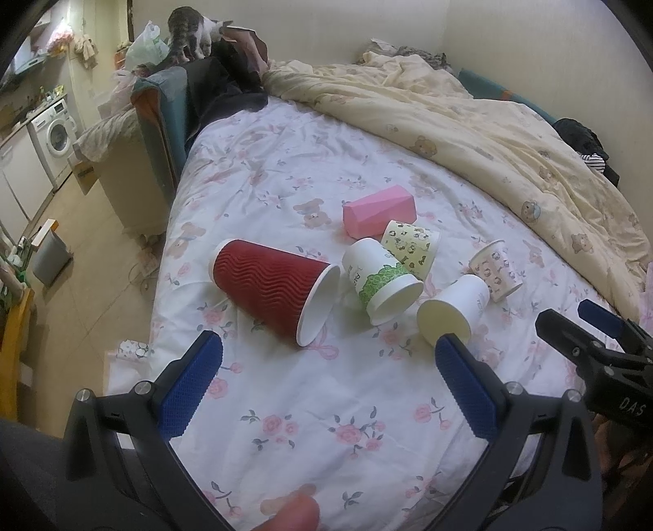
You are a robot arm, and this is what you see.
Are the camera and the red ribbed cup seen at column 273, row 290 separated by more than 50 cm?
No
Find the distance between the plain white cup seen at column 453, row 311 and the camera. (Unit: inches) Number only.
9.0
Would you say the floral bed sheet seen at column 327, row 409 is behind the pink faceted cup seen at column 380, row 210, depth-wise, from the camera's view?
No
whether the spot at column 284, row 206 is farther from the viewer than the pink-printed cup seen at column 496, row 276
Yes
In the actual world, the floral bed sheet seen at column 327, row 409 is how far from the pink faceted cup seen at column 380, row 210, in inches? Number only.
10.0
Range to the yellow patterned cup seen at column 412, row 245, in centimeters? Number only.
29.5
